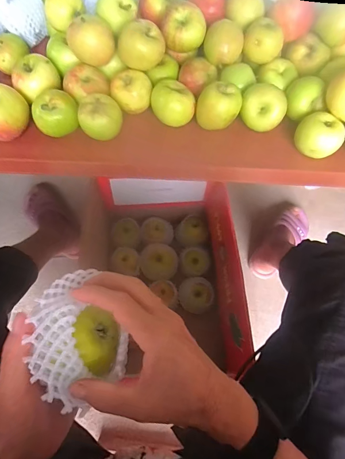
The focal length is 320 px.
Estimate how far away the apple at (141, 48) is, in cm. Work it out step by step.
Edges: (141, 18), (141, 71)
True size ≈ 7.5 cm
Apparent size = 71 - 18 = 53 px
Depth = focal length * true size / apparent size = 320 * 7.5 / 53 = 45.3 cm
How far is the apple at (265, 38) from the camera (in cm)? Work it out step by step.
Edges: (263, 17), (263, 64)
True size ≈ 7.0 cm
Apparent size = 64 - 17 = 47 px
Depth = focal length * true size / apparent size = 320 * 7.0 / 47 = 47.7 cm
